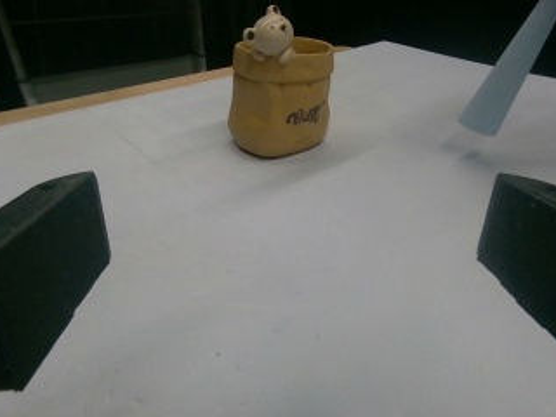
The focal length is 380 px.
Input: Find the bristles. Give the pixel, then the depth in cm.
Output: not in view
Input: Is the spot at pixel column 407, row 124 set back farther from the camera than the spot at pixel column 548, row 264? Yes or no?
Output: yes
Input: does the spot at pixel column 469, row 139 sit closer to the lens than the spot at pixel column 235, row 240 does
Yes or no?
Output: no
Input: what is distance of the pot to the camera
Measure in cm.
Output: 27.3 cm
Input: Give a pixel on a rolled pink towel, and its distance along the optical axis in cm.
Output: not found
